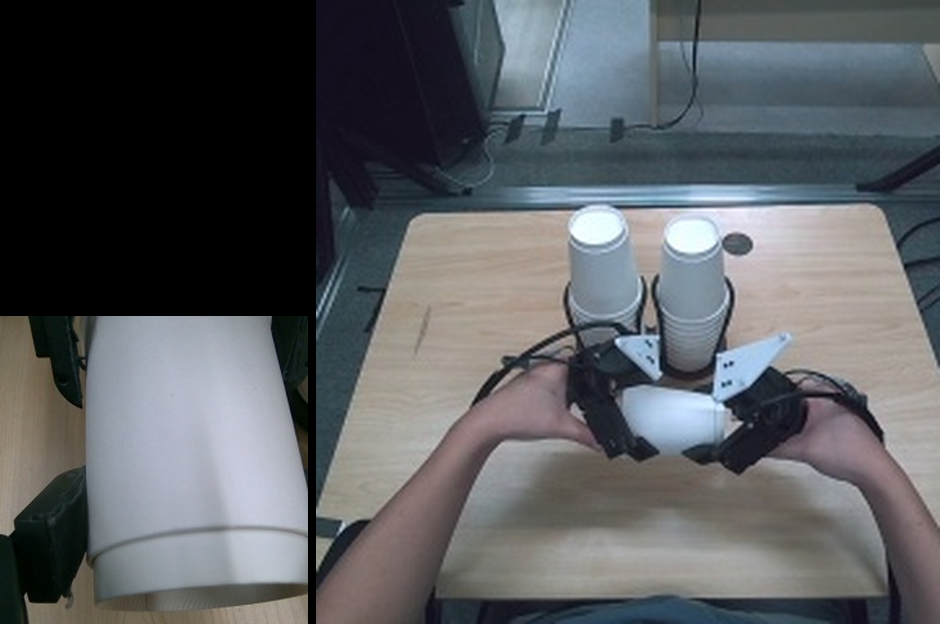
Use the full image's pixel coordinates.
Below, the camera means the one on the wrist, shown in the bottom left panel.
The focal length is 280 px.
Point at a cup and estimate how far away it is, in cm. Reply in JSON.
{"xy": [195, 444], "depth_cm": 6.7}
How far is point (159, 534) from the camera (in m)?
0.062
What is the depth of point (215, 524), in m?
0.061
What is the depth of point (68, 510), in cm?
7.1
